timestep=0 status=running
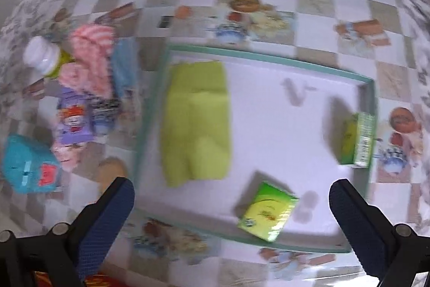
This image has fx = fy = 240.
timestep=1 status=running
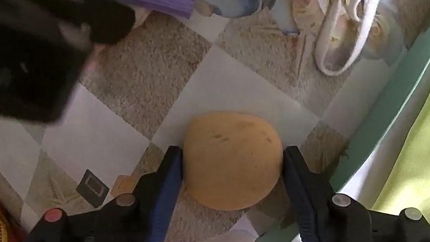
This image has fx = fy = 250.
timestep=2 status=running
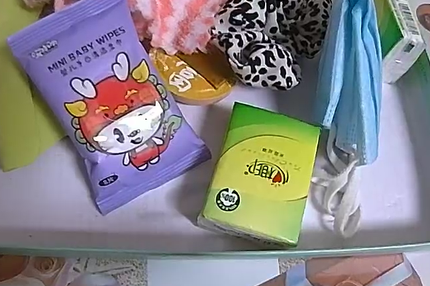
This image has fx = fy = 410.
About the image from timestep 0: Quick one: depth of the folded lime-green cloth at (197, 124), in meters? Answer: 0.291 metres.
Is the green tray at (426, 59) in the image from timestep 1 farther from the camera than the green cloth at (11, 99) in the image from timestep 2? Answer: No.
